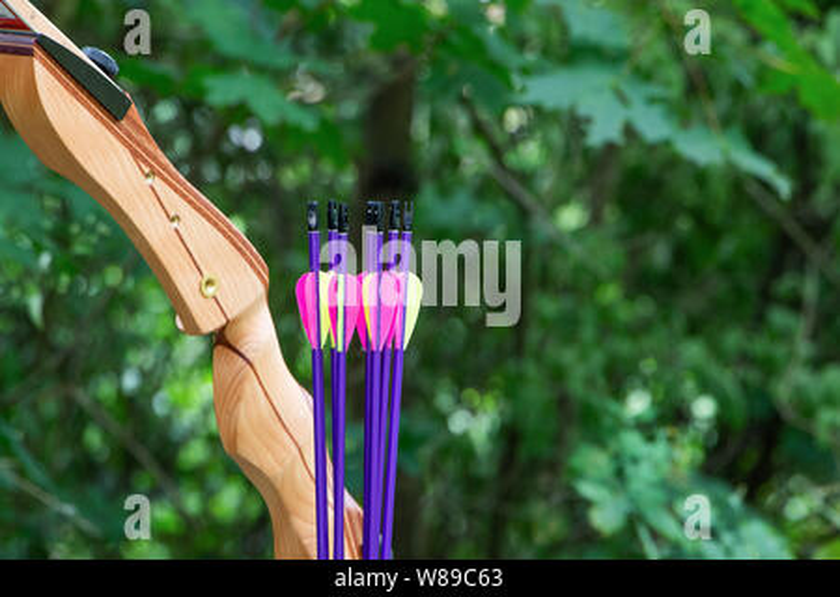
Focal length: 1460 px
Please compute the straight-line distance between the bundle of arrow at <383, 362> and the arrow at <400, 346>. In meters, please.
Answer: 0.015
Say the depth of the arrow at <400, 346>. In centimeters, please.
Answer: 88.8
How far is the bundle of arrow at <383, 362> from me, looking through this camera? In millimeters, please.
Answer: 891
